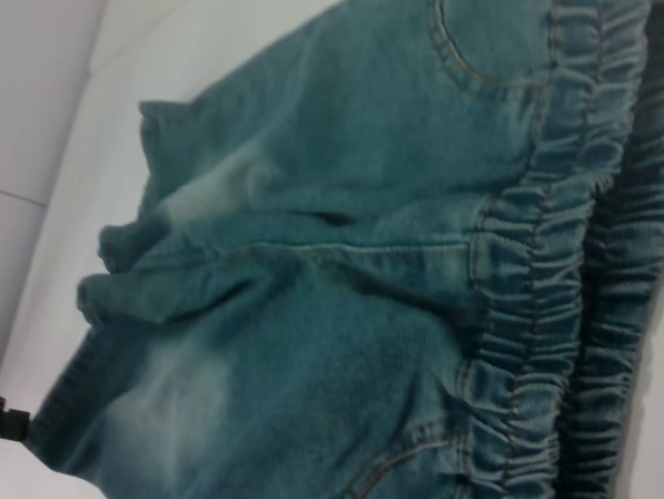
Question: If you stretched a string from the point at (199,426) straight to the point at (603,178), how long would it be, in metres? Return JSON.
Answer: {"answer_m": 0.287}

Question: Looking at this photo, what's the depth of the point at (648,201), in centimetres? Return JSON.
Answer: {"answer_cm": 24.2}

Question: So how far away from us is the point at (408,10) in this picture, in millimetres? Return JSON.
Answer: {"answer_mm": 360}

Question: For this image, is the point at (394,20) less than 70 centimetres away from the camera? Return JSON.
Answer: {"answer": true}

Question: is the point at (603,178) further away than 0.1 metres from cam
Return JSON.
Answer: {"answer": true}

